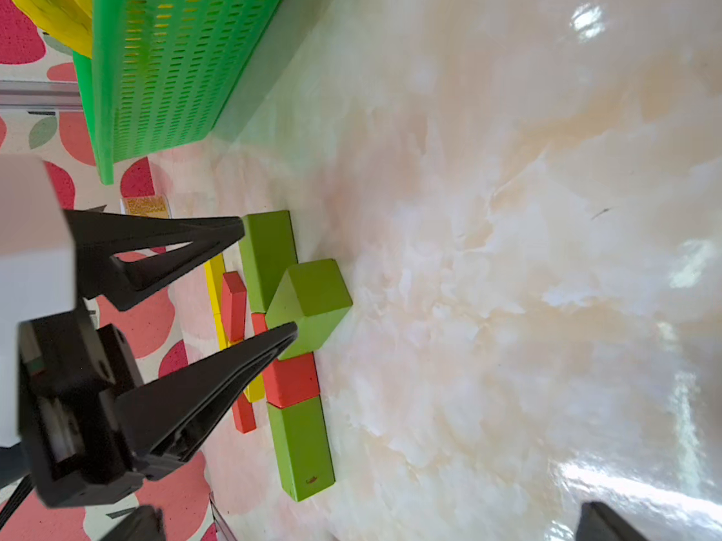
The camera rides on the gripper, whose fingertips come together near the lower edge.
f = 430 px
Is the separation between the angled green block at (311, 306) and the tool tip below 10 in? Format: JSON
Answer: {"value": true}
